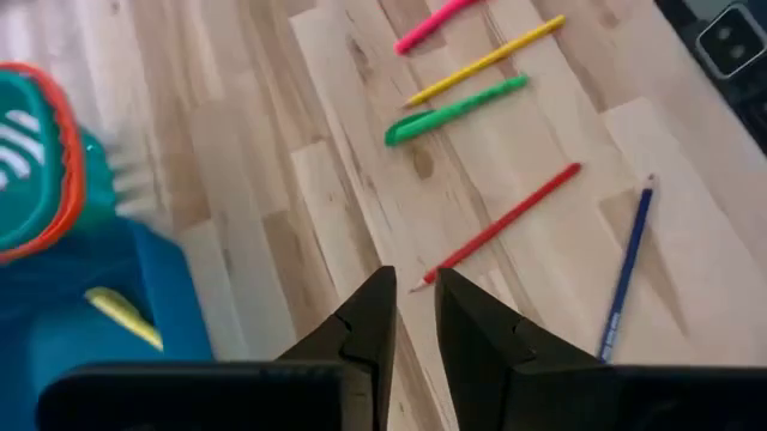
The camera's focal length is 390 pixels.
How far into the scene is the red pencil located at (x=494, y=229), counting from the camera? A rough figure will do. Tell me briefly. I'd estimate 32 centimetres.
sideways and vertical correction to aim the gripper at the blue bin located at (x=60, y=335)? A rough figure will do. Use a full sentence. The move is 31 centimetres to the left and 17 centimetres down.
Is the red pencil located at (x=494, y=229) on the gripper's line, within 5 centimetres? no
Where's the yellow pencil located at (x=501, y=53) relative to the claw, left or right? Tell me briefly. My answer: right.
What's the approach distance from the fingertips to the blue bin? A rough figure will do. Tell me briefly. Close to 20 centimetres.
